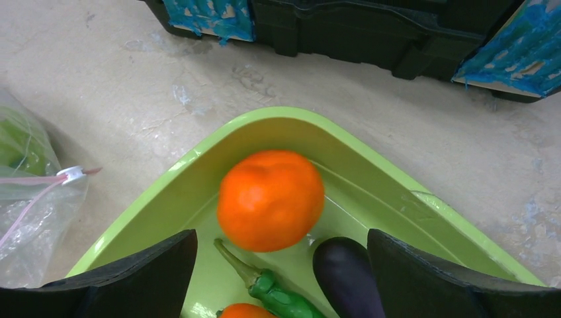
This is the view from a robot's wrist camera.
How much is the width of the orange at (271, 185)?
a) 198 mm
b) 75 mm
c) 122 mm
b)
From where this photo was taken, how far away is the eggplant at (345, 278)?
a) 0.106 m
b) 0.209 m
b)
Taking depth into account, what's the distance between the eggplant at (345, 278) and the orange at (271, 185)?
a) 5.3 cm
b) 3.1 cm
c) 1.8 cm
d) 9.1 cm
d)
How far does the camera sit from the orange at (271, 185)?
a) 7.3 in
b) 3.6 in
a)
